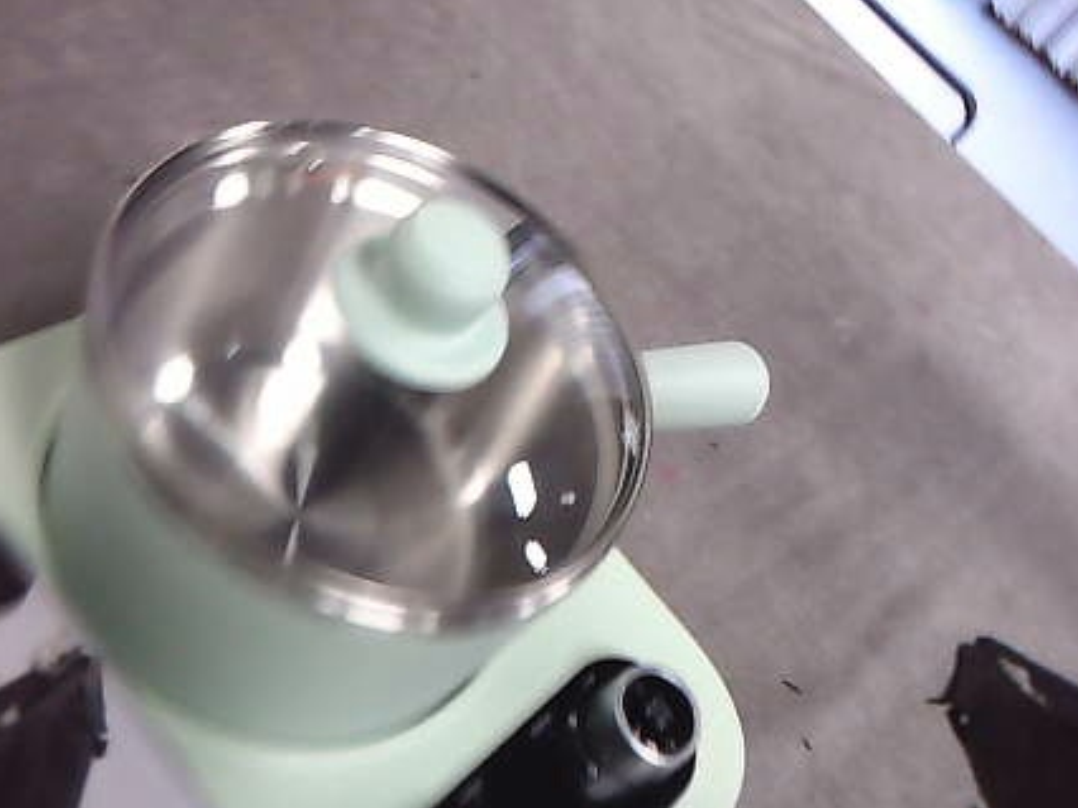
Question: How wide is the lid at (363, 366), so I know how far to open the claw (m)? Number only.
Answer: 0.15

